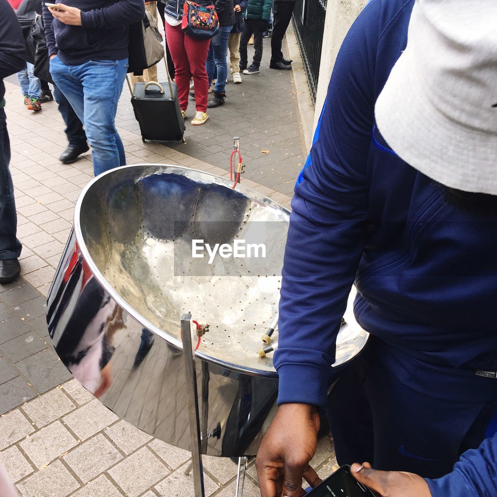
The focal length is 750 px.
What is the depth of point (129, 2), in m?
2.568
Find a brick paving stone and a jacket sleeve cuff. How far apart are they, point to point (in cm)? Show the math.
Brick paving stone: pixel (92, 457), depth ~ 197.8 cm
Jacket sleeve cuff: pixel (303, 385), depth ~ 140.2 cm
Gap in the image plane ~ 58.8 cm
Depth gap = 197.8 - 140.2 = 57.6 cm
Total distance = sqrt(gap in the image plane**2 + depth gap**2) = sqrt(58.8**2 + 57.6**2) = 82.3 cm
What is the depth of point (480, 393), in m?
1.425
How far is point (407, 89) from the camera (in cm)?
128.0
